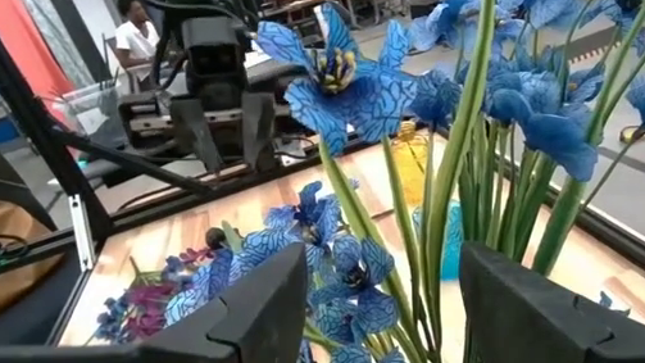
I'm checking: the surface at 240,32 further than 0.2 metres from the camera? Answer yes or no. yes
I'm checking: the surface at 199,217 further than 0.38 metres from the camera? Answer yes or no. yes
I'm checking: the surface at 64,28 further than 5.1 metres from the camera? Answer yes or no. no
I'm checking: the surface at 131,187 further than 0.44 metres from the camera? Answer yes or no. yes
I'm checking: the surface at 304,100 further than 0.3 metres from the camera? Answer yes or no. no
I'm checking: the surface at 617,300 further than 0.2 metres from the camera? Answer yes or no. yes
